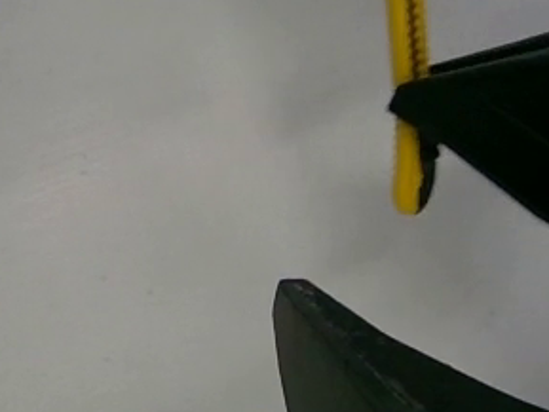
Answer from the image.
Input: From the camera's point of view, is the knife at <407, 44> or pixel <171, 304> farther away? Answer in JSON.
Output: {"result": "pixel <171, 304>"}
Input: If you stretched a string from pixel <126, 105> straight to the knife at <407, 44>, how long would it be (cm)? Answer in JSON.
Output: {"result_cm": 14.3}
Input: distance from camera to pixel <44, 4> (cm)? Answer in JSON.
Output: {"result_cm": 35.6}
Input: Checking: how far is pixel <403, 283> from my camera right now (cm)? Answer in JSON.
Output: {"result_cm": 45.1}
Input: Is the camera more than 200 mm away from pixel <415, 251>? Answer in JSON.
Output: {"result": true}
